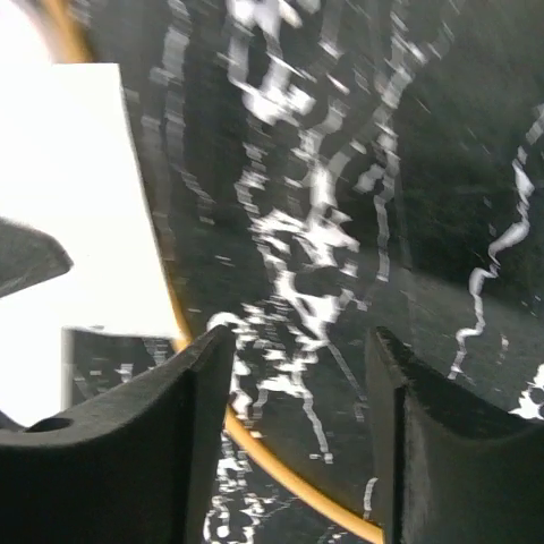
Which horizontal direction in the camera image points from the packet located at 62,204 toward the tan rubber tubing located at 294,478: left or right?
right
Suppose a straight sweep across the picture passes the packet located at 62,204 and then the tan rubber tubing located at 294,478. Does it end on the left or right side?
right
